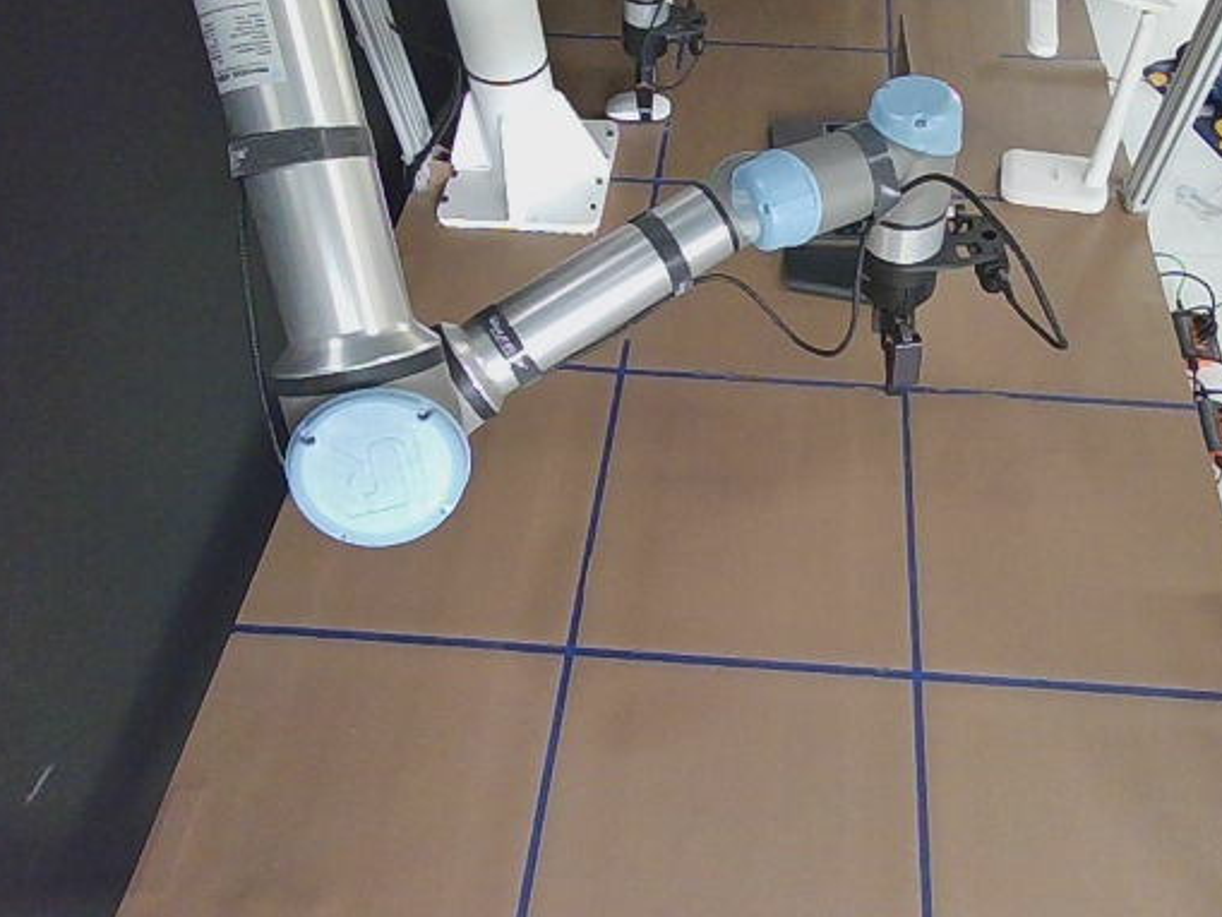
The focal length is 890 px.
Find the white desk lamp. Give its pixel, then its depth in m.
(1023, 176), 1.458 m
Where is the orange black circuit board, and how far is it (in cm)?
(1196, 330), 138.1 cm
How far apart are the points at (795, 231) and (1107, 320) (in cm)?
78.4
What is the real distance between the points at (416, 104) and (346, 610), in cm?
78.3
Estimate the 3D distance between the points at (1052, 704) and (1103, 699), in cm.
5.6
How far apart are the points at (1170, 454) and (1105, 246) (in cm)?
39.0
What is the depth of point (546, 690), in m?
1.000
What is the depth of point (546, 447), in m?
1.183
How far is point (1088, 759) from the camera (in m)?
0.956
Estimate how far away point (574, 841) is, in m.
0.912
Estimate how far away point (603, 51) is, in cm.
169.0
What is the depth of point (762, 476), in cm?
115.9
